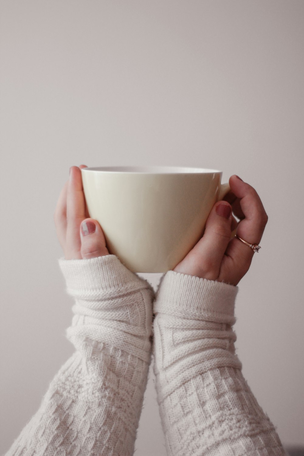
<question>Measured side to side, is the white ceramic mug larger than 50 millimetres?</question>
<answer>yes</answer>
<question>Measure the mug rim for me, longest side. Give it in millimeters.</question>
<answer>124</answer>
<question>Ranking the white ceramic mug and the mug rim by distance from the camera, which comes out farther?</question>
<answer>mug rim</answer>
